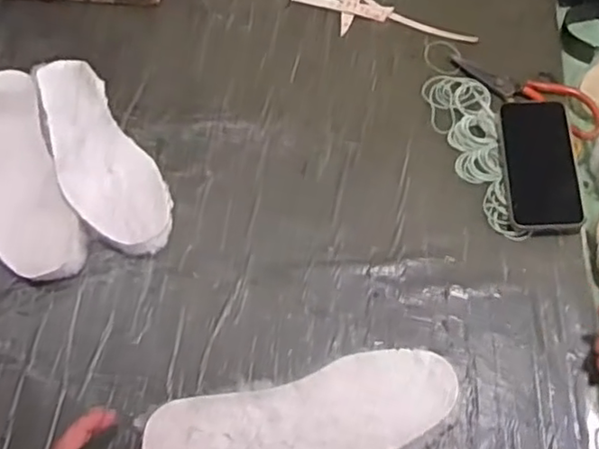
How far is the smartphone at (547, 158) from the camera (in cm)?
67.5
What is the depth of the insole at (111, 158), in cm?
68.3
